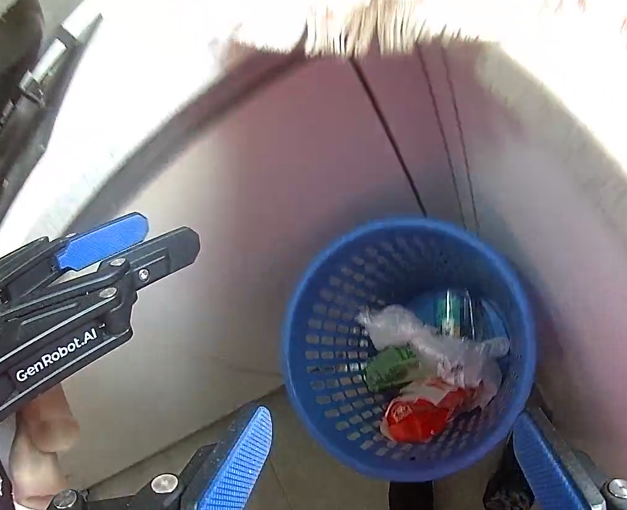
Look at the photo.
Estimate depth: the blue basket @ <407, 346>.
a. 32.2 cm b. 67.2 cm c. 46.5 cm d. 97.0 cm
c. 46.5 cm
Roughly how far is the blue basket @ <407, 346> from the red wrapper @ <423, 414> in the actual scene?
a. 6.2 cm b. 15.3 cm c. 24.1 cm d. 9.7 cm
d. 9.7 cm
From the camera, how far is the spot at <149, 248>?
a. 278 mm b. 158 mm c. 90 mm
b. 158 mm
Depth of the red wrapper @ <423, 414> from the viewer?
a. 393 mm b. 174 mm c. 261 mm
a. 393 mm
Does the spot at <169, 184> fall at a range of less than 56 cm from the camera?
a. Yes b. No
a. Yes
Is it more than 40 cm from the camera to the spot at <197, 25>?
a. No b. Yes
a. No
